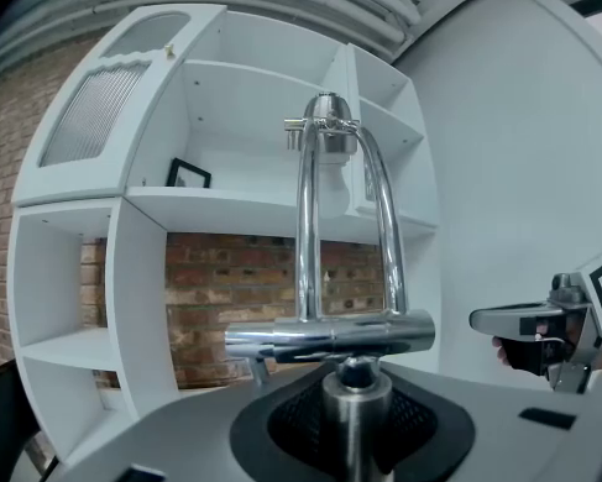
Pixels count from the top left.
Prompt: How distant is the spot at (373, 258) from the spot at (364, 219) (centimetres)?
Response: 39.6 cm

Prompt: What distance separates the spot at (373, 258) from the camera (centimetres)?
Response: 71.5 cm

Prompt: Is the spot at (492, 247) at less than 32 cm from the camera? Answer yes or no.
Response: No

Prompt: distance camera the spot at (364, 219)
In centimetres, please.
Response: 37.5 cm

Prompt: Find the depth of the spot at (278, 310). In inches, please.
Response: 22.5 in

